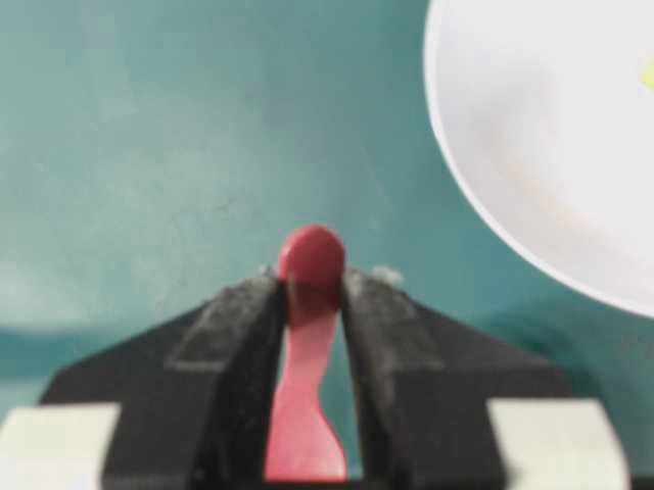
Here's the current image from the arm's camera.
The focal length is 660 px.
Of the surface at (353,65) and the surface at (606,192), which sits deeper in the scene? The surface at (353,65) is deeper.
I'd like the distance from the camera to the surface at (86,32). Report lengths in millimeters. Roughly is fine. It's about 289 millimetres away.
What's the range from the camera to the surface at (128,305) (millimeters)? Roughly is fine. Looks like 289 millimetres.
